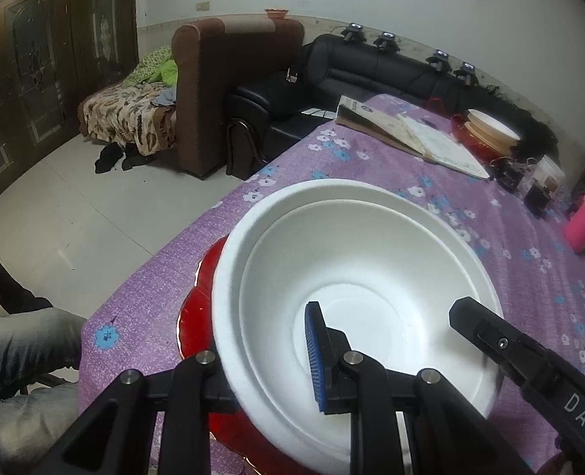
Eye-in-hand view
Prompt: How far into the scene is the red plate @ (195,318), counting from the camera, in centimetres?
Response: Depth: 12.3 centimetres.

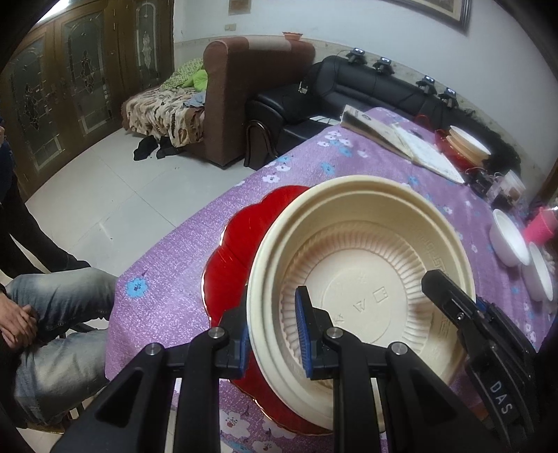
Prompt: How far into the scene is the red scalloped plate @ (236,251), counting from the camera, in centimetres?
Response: Depth: 13.4 centimetres.

